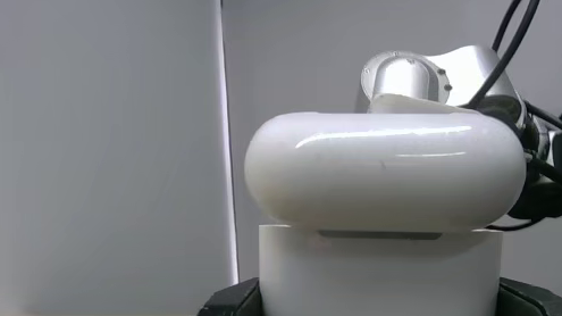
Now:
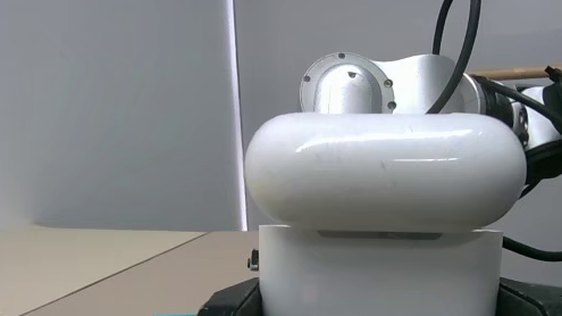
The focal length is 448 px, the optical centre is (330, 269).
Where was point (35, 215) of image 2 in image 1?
[27, 305]
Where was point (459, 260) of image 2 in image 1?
moved
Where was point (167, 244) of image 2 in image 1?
out of view
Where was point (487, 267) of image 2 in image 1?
on the gripper
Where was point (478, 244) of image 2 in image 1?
on the gripper
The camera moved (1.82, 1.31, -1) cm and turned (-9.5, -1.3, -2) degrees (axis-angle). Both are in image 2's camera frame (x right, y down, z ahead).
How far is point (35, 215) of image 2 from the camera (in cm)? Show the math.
Match in image 1: (27, 305)
Lens distortion: small
Without the rotation = (27, 305) rotated by (9.5, 1.3, 2) degrees = (41, 220)
Disparity in x = 41 - 35 = 6 px, too small to triangulate
Depth by eye ~ 84.6 cm
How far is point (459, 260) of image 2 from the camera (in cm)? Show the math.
Match in image 1: it moved, so can't triangulate
Depth by eye ~ 8.5 cm
